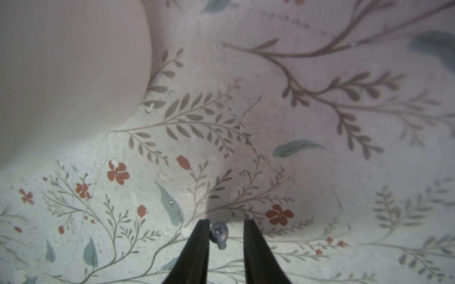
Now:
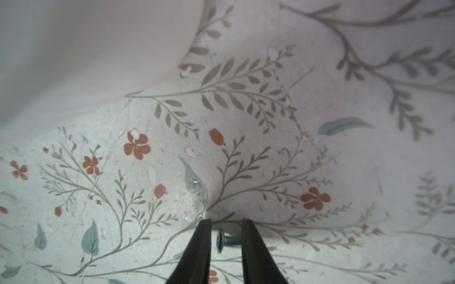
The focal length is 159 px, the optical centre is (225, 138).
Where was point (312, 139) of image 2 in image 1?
[268, 161]
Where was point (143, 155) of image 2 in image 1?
[124, 180]
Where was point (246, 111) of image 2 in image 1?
[206, 138]
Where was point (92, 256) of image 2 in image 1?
[93, 268]
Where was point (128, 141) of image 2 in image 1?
[110, 169]
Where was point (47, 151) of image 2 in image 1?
[46, 180]
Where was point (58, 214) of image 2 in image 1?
[61, 232]
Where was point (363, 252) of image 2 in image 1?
[332, 263]
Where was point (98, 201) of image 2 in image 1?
[92, 221]
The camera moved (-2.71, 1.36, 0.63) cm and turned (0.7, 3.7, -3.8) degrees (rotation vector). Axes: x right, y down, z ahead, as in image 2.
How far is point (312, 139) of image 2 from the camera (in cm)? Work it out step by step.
Same point in image 1: (268, 161)
Lens distortion: small
With the camera's turn undone = (268, 161) rotated by (-0.7, -3.7, 3.8) degrees = (256, 165)
Shift in x = 256 - 312 = -56 px
Pixels from centre = 256 - 225 = 31 px
Depth = (focal length × move right - pixels from centre × move ahead) / shift = (159 × (-2.71) - 31 × 0.63) / (-56) = (-430.89 - 19.53) / (-56) = -450.42 / (-56) = 8.0 cm
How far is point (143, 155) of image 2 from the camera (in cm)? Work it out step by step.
Same point in image 1: (124, 180)
Lens distortion: small
With the camera's turn undone = (124, 180) rotated by (-0.7, -3.7, 3.8) degrees = (106, 177)
Shift in x = 106 - 143 = -37 px
Pixels from centre = 106 - 225 = -119 px
Depth = (focal length × move right - pixels from centre × move ahead) / shift = (159 × (-2.71) - (-119) × 0.63) / (-37) = (-430.89 - (-74.97)) / (-37) = -355.92 / (-37) = 9.6 cm
